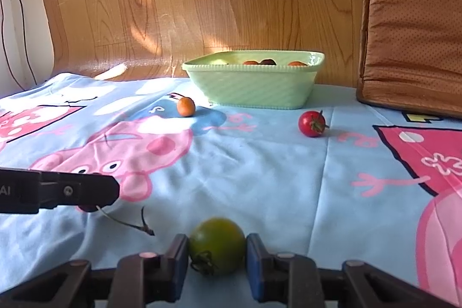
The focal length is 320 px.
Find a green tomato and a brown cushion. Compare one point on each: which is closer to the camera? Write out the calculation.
Green tomato: pixel (216, 242), depth ≈ 13.7 cm
Brown cushion: pixel (458, 39), depth ≈ 36.2 cm
Compare the depths: 13.7 < 36.2
Closer: green tomato
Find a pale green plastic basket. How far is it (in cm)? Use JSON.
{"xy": [221, 76], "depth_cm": 36.4}
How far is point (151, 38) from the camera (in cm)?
59.4
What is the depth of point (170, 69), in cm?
59.0
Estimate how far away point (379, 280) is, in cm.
7.5
